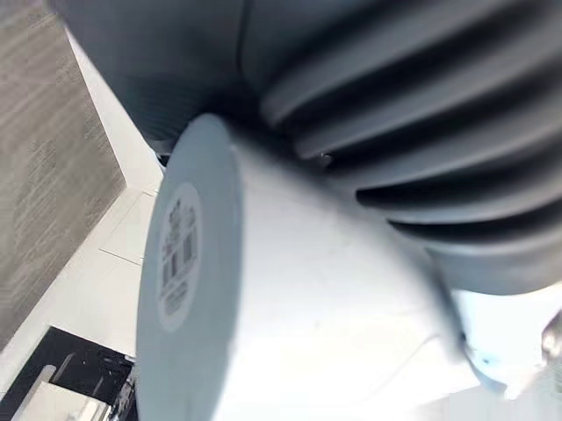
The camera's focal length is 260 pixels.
Question: Can you tell how far the round label @ column 177, row 264 is from the camera (m)?
Answer: 0.074

Question: Compute the depth of the spot at column 308, row 235 in camera coordinates. [m]
Answer: 0.063

Question: the depth at the spot at column 192, row 117 (m)?
Answer: 0.080

Question: Measured from the camera, is the spot at column 414, row 378 farther than the spot at column 446, row 55? True or false?
Answer: true

Question: Is it more than 0.099 meters from the camera to the spot at column 224, row 244? True or false?
Answer: false

